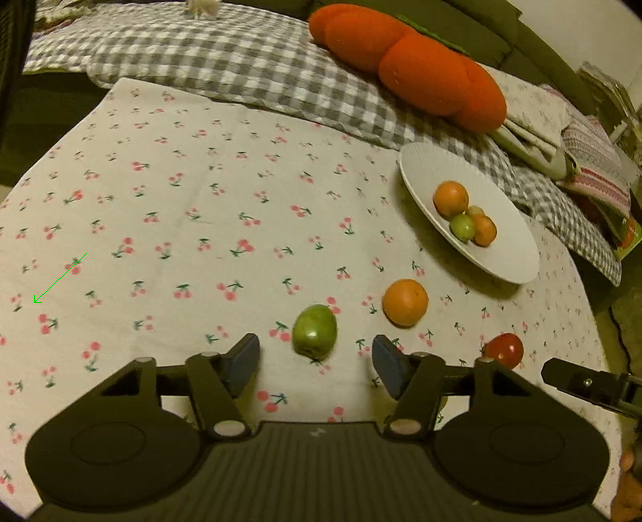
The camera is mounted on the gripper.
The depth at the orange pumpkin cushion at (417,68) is 30.2cm.
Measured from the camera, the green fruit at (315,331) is 16.9cm away.
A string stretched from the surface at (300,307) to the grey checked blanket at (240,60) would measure 31.6cm.
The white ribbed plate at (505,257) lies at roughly 30.3cm from the camera.
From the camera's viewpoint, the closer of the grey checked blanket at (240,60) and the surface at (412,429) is the surface at (412,429).
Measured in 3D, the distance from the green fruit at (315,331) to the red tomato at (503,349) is 16.7cm.
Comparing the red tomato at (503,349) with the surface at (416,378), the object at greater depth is the red tomato at (503,349).
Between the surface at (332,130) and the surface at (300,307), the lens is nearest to the surface at (300,307).
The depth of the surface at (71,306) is 14.2cm.
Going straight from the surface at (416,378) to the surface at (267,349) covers 11.2cm.
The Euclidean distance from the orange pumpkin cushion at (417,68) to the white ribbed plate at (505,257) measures 25.9cm.
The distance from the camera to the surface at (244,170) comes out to 26.1cm.
